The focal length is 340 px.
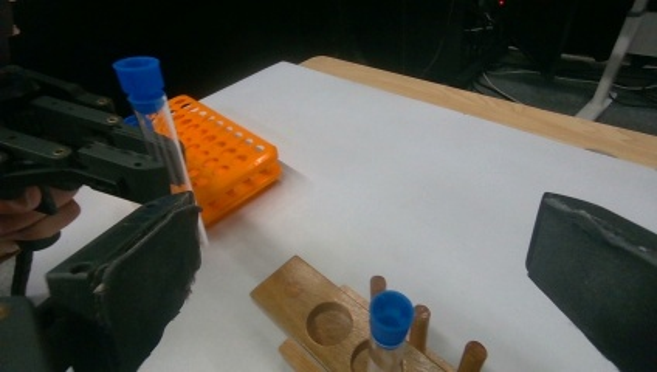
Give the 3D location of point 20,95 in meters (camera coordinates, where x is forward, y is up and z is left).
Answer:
(0.174, 0.047, 0.159)

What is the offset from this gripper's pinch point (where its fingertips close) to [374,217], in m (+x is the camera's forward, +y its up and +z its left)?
(0.216, -0.025, -0.036)

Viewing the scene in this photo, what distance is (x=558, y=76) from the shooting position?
1740mm

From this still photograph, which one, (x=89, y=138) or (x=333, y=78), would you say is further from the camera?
(x=333, y=78)

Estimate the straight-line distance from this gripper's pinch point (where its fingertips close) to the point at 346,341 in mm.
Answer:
79

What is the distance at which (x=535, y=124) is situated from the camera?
440 mm

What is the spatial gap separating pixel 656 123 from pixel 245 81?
5.361 feet

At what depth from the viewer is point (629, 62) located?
1.69 meters

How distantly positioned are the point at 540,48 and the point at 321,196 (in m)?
1.69

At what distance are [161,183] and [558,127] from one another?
0.47 m

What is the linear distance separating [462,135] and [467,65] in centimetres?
151.4

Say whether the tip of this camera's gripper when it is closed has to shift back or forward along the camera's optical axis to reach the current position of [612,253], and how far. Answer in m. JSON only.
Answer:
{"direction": "back", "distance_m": 0.049}

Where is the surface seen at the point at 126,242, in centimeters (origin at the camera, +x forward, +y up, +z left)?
(6.2, -1.1, 3.7)

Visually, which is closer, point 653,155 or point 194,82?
point 653,155

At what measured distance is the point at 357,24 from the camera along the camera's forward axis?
5.207 ft

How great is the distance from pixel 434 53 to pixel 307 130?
49.10 inches

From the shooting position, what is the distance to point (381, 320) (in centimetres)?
12.2

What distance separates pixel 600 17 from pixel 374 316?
87.89 inches

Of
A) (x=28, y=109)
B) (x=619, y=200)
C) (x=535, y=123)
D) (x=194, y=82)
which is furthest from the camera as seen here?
(x=194, y=82)

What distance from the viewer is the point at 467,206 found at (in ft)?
1.06

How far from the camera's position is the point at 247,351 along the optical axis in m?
0.25

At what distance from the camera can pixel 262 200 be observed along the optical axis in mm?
371

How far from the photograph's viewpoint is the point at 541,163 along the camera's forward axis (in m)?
0.35

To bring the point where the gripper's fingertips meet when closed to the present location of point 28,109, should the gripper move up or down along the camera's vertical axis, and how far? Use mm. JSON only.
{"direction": "up", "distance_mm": 47}

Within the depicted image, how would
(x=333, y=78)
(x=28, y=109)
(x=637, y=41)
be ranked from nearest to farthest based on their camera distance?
(x=28, y=109) < (x=333, y=78) < (x=637, y=41)

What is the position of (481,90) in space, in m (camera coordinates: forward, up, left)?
(1.734, 0.490, -0.791)

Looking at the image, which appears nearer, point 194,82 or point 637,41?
point 194,82
